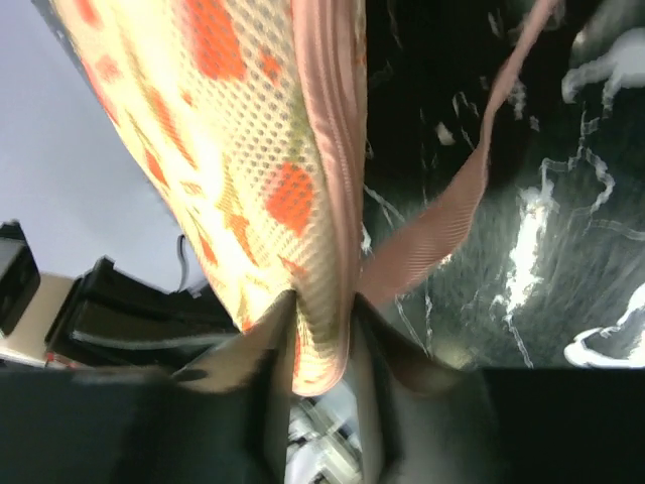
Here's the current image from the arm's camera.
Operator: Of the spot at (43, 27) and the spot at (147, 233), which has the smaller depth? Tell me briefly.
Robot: The spot at (43, 27) is in front.
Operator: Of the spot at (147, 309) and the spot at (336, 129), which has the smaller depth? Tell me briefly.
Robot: The spot at (336, 129) is in front.
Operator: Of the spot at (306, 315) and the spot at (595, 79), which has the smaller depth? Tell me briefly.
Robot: The spot at (595, 79) is in front.
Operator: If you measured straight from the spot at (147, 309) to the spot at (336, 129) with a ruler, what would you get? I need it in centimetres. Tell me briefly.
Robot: I get 20 cm.
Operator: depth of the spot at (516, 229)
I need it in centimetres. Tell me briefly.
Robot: The camera is 13 cm from the spot at (516, 229).
